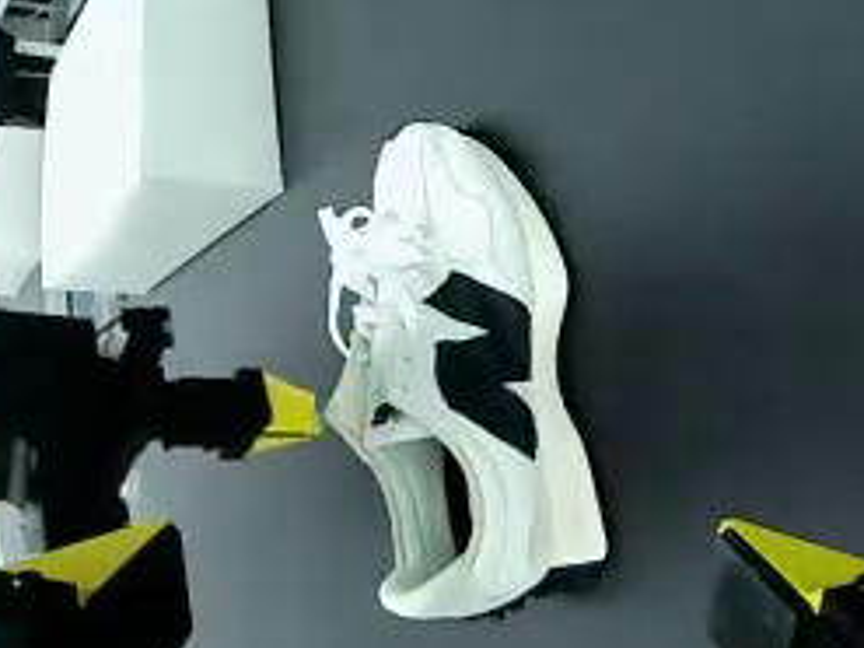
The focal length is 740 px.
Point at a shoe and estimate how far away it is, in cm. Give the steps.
Position in the image: (456, 278)
Endpoints: (337, 386), (555, 353)
Size in pixels = √((555 - 337)² + (386 - 353)²) = 220 px
Actual size ≈ 12.0 cm
Distance = focal length × actual size / size in pixels = 740 × 12.0 / 220 = 40.4 cm
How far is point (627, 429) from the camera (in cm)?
38.1
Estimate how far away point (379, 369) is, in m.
0.383
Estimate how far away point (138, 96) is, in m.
0.569
